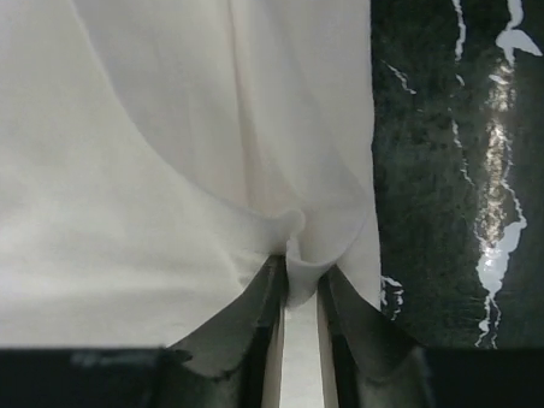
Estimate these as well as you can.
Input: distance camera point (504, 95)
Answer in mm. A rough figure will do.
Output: 133
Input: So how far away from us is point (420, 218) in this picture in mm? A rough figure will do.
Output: 148
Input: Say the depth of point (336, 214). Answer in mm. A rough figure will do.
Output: 150
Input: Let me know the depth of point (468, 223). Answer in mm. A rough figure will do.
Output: 149
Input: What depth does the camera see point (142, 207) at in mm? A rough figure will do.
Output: 153
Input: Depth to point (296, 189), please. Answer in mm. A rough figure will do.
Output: 148
